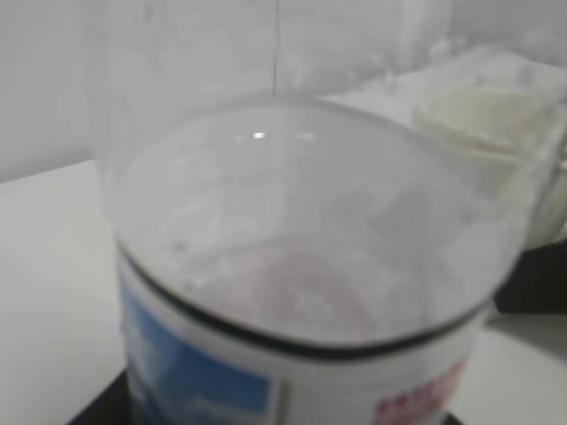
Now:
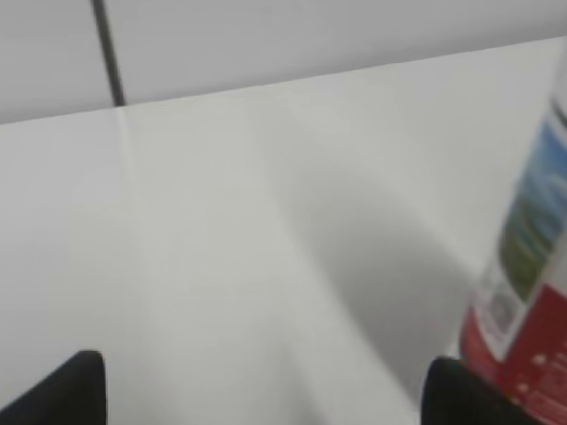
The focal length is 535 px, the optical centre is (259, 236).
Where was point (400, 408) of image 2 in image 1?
out of view
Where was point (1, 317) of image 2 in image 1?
out of view
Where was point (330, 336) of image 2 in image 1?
out of view
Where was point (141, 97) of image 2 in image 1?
out of view
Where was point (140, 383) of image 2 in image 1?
out of view
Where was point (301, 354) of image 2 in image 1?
out of view
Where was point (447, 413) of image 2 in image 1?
on the gripper
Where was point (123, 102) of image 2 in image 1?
out of view
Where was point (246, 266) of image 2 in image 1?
out of view
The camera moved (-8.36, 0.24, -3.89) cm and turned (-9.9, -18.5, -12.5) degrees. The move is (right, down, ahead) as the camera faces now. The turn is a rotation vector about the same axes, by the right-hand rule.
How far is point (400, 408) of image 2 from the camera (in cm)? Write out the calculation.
In image 1: out of view, so can't triangulate
Depth by eye ≈ 19.3 cm
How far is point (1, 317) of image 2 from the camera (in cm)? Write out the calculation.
In image 1: out of view, so can't triangulate
Depth by eye ≈ 22.0 cm
